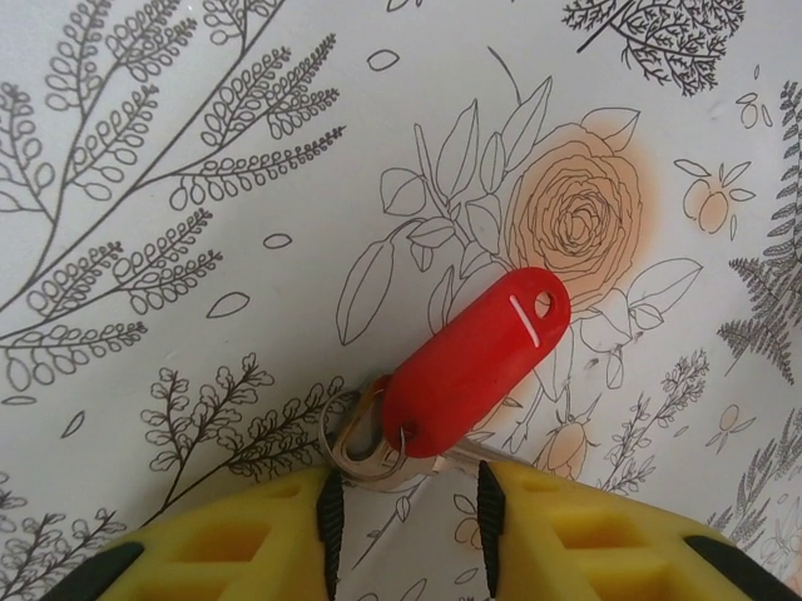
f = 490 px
**In the end effector's frame, what is the left/right and up/down move toward the red-headed key?**
0.010 metres to the right and 0.019 metres up.

**Distance the end effector must still advance to draw even with the red-headed key?**
Approx. 0.010 metres.

